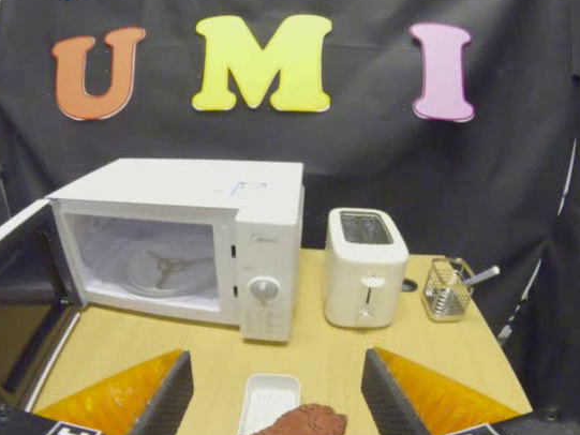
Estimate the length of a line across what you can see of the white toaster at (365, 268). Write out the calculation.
True size ~ 12.8 cm
Edges: (325, 266), (406, 271)
Size in the image = sqrt((406 - 325)**2 + (271 - 266)**2) = 81 px
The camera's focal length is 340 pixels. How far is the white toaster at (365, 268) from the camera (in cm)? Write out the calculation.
Depth = focal length * true size / size in the image = 340 * 12.8 / 81 = 53.7 cm
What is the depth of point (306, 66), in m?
0.781
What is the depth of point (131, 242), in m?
0.673
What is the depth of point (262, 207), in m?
0.447
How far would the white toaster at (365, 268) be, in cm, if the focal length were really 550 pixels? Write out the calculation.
Depth = focal length * true size / size in the image = 550 * 12.8 / 81 = 86.9 cm
